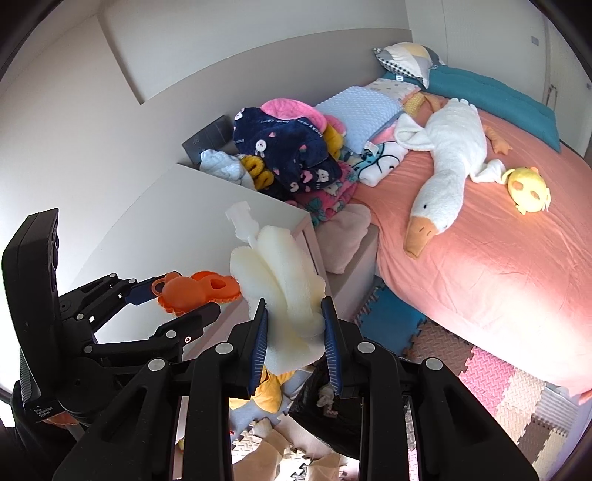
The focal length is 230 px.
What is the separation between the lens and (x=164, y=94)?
1.439 ft

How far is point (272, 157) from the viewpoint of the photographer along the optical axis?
20.76 inches

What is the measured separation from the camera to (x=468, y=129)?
569 millimetres

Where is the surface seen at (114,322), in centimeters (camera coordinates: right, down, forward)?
(-32.8, 13.3, 29.9)

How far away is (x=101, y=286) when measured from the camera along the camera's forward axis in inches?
5.68

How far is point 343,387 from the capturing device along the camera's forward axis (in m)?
0.061

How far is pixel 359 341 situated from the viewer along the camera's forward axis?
0.080 meters

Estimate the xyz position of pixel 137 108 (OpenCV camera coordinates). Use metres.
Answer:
(-0.416, -0.368, 0.402)

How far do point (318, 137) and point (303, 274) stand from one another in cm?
48.5

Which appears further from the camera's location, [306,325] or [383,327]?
[383,327]

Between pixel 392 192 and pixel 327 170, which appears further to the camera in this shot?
pixel 392 192

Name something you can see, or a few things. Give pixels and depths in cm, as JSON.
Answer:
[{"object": "white sponge", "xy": [281, 273], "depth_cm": 12.2}]

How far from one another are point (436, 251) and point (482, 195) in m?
0.304

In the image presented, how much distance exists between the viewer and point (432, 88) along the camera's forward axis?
101.8 centimetres

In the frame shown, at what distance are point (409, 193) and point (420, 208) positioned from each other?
0.416ft

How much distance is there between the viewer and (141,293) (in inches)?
6.30

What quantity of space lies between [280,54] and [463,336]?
1.331m

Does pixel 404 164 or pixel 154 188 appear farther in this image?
pixel 404 164
